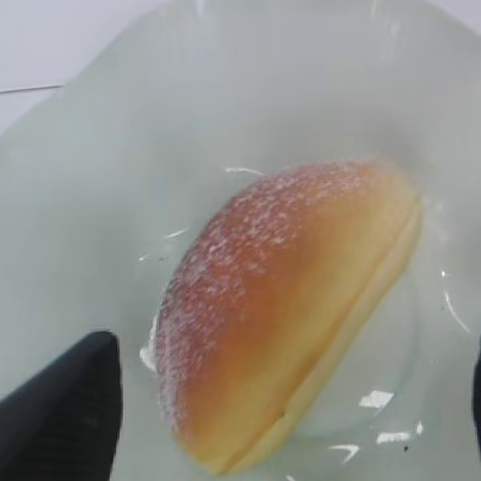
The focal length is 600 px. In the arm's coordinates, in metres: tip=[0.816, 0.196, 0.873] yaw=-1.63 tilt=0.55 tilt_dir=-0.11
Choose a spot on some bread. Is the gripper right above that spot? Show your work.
Bread: at (274, 292)
Where the gripper would land: (290, 360)
Offset right in the image ≈ -0.005 m
Offset up in the image ≈ 0.019 m
Image right, in the arm's axes = (cos(yaw), sin(yaw)) = (cos(-1.63), sin(-1.63)) = (-0.059, -0.998)
Image up, in the arm's axes = (-sin(yaw), cos(yaw)) = (0.998, -0.059)
Move = offset right × image right + offset up × image up = -0.005 × (-0.059, -0.998) + 0.019 × (0.998, -0.059) = (0.019, 0.004) m
New position = tip + move = (0.816, 0.196) + (0.019, 0.004) = (0.835, 0.200) m
Length of the move = √(0.019² + 0.004²) = 0.019 m
Lined up (within 0.02 m)? 0.019 < 0.02, so yes
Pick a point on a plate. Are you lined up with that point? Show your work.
Plate: at (221, 90)
Where the gripper would land: (290, 360)
Offset right in the image ≈ -0.023 m
Offset up in the image ≈ 0.088 m
Image right, in the arm's axes = (cos(yaw), sin(yaw)) = (cos(-1.63), sin(-1.63)) = (-0.059, -0.998)
Image up, in the arm's axes = (-sin(yaw), cos(yaw)) = (0.998, -0.059)
Move = offset right × image right + offset up × image up = -0.023 × (-0.059, -0.998) + 0.088 × (0.998, -0.059) = (0.089, 0.018) m
New position = tip + move = (0.816, 0.196) + (0.089, 0.018) = (0.905, 0.214) m
Length of the move = √(0.089² + 0.018²) = 0.091 m
Lined up (within 0.02 m)? 0.091 ≥ 0.02, so no
